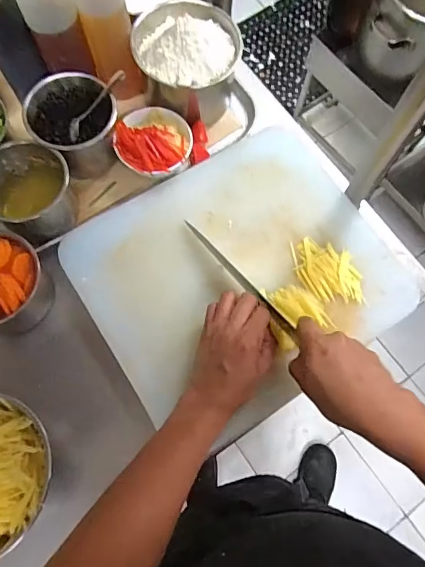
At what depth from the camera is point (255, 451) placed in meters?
1.356

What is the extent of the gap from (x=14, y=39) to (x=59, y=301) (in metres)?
0.372

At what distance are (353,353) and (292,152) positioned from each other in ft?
1.127

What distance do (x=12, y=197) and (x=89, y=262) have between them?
0.171 meters

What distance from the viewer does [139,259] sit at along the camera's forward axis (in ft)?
1.883

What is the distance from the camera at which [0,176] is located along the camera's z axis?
1.919ft

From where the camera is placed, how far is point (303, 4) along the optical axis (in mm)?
1888

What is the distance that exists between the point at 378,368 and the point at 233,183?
1.105ft

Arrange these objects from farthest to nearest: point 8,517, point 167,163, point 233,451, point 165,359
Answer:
point 233,451
point 167,163
point 165,359
point 8,517

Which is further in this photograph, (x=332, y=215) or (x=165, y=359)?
(x=332, y=215)

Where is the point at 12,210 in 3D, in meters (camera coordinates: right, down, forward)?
(-0.294, -0.107, 0.624)

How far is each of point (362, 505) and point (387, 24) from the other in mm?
1362

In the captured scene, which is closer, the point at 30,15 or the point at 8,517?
the point at 8,517

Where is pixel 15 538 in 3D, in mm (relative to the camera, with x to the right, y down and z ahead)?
(-200, 258, 429)

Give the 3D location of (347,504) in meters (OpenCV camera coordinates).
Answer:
(0.407, 0.668, 1.268)

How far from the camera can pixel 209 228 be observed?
593 mm

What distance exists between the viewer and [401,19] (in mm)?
1075

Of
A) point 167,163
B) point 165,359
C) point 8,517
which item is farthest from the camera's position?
point 167,163

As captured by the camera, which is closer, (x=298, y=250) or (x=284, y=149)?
(x=298, y=250)

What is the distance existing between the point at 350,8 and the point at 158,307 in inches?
45.16

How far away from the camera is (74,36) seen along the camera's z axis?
588 mm

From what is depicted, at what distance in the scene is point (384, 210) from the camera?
1592 mm

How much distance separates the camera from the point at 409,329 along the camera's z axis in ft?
5.523
